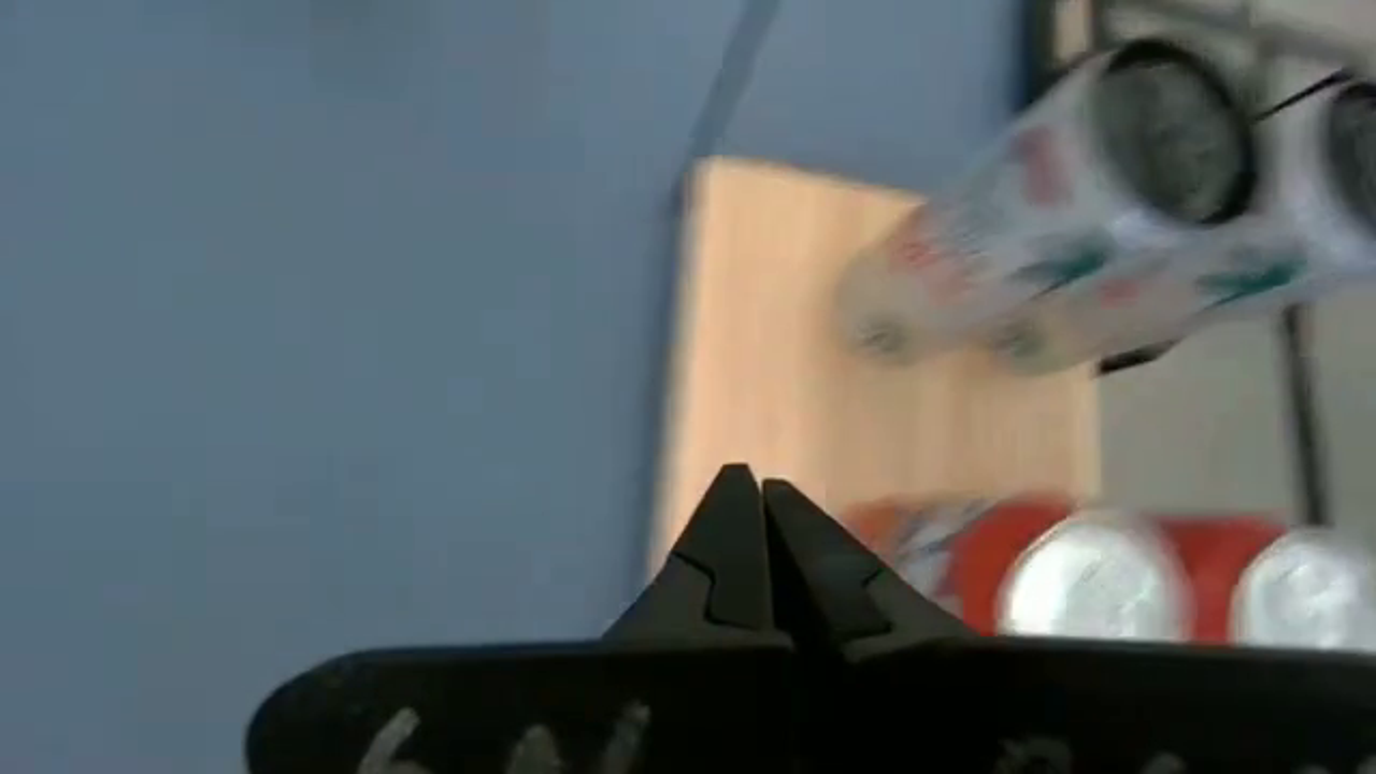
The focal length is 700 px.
### Jaw opening for the tall can at (x=1114, y=173)?
approx. 5.1 centimetres

### What is the length of the tall can at (x=1114, y=173) at its widest or tallest, whichever is longer?
approx. 15.8 centimetres

### distance from camera to the tall can at (x=1114, y=173)?
approx. 17.1 centimetres

